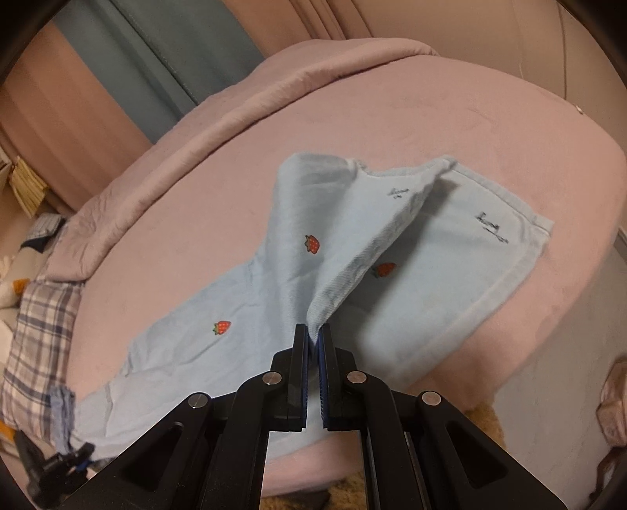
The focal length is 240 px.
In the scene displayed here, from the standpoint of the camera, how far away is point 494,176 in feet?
0.608

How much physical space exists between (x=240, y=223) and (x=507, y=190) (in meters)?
0.326

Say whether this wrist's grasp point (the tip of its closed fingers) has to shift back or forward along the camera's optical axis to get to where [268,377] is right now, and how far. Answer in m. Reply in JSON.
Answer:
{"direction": "back", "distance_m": 0.051}

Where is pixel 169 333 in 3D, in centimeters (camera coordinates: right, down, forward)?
(-18.0, 7.9, 25.8)

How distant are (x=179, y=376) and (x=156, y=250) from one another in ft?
1.019

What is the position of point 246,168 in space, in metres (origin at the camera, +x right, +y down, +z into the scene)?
(-0.126, -0.190, 0.416)

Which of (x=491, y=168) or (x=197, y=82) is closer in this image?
(x=491, y=168)

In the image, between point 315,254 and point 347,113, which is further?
point 347,113

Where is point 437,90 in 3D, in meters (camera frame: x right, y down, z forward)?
(0.227, -0.328, 0.310)

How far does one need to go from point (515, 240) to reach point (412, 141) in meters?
0.184

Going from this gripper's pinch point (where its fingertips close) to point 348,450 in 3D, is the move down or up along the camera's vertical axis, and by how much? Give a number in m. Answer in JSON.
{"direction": "down", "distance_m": 0.085}

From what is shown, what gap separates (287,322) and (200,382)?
14.4cm

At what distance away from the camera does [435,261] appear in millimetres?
173

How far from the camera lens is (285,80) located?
499 mm

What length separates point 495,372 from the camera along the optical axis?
114mm

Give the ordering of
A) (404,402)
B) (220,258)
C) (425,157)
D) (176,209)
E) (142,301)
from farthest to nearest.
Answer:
(176,209)
(142,301)
(220,258)
(425,157)
(404,402)

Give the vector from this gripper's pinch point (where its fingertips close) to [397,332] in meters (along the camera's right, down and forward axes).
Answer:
(0.058, 0.008, 0.030)

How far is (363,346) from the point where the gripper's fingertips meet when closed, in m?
0.052

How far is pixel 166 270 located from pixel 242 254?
18.2 cm

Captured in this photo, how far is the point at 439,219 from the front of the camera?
7.26 inches

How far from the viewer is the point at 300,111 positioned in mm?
474

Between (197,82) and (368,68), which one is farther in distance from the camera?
(197,82)

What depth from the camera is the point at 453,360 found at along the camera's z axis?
0.133m

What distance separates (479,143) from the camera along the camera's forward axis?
0.700 ft

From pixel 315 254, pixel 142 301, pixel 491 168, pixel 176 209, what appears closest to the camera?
pixel 315 254

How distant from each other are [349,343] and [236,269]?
159 mm

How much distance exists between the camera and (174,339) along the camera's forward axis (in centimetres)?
24.9
